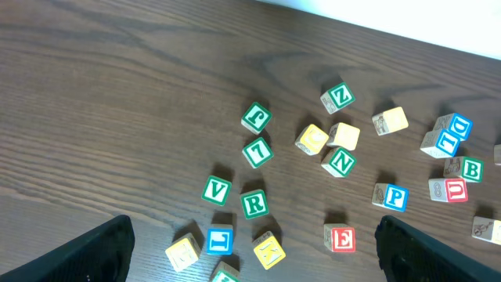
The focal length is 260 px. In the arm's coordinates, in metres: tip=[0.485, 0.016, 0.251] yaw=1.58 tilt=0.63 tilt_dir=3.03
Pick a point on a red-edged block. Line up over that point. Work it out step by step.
Red-edged block: at (340, 241)
Spot straight below the gripper: (233, 197)
Offset right in the image ≈ 0.136 m
Offset up in the image ≈ -0.052 m
Image right, in the arm's axes = (cos(yaw), sin(yaw)) = (cos(1.58), sin(1.58)) = (-0.009, 1.000)
Image up, in the arm's axes = (-sin(yaw), cos(yaw)) = (-1.000, -0.009)
Move = offset right × image right + offset up × image up = 0.136 × (-0.009, 1.000) + (-0.052) × (-1.000, -0.009) = (0.051, 0.136) m
New position = tip + move = (0.485, 0.016) + (0.051, 0.136) = (0.536, 0.152) m
Length of the move = √(0.051² + 0.136²) = 0.145 m
Already lined up (within 0.02 m)? 0.145 ≥ 0.02, so no
